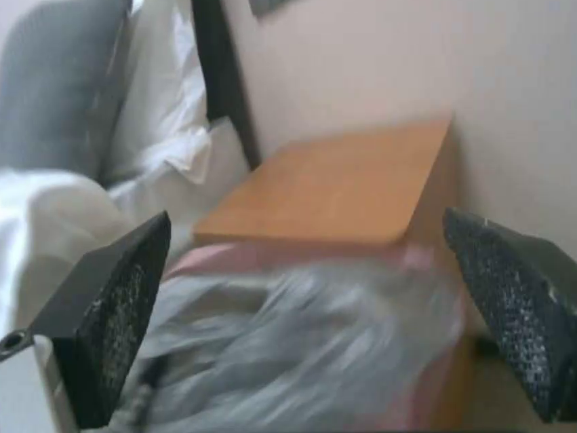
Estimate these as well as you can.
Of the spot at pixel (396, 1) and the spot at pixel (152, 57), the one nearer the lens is the spot at pixel (396, 1).
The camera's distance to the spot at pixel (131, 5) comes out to 66.9 cm.
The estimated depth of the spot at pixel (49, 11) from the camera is 64.9 cm.
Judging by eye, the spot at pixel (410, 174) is 52.2 cm from the camera.
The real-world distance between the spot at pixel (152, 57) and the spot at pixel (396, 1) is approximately 50.2 cm.
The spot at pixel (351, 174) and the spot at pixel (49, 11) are 65.7 cm apart.
